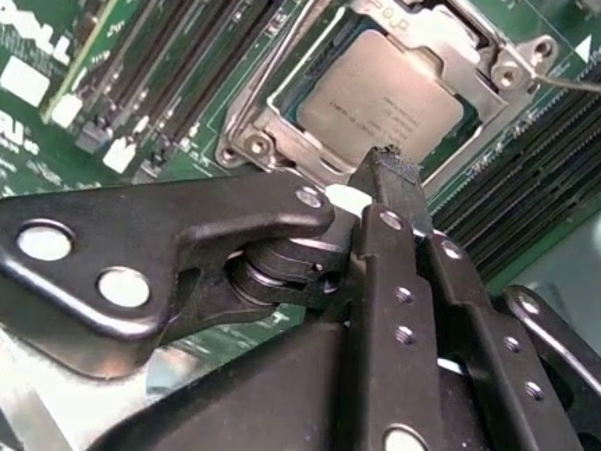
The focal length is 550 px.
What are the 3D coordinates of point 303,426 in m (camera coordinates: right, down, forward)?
(0.001, 0.025, 0.069)

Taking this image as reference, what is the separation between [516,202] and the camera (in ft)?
0.64

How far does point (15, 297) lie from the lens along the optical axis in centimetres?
6.8

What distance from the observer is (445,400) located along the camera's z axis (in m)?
0.08

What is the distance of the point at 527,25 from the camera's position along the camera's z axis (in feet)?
0.54

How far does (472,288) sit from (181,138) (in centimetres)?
11.6

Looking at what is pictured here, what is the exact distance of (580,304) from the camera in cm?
18.4

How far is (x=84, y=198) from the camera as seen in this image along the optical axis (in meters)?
0.08

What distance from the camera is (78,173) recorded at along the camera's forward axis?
0.20 meters

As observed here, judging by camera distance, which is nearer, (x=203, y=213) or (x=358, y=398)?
(x=358, y=398)

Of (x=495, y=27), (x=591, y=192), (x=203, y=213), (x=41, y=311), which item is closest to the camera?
(x=41, y=311)

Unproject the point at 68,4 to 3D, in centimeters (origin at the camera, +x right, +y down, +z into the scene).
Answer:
(-7.0, -6.7, 17.1)

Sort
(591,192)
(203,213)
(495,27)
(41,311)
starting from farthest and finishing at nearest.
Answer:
(591,192) > (495,27) > (203,213) > (41,311)

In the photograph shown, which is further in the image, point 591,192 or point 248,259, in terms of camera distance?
point 591,192

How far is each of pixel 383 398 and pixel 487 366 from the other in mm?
26

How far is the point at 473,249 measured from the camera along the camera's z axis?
207 mm

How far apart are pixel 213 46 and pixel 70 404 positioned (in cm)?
12.9

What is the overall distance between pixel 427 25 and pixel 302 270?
0.295ft

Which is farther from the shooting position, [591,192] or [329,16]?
[591,192]

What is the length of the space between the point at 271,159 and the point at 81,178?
72 millimetres

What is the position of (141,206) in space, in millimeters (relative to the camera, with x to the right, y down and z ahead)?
(-25, -3, 88)

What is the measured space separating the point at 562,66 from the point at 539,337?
103 millimetres

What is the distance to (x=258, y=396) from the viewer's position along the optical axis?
0.07 metres
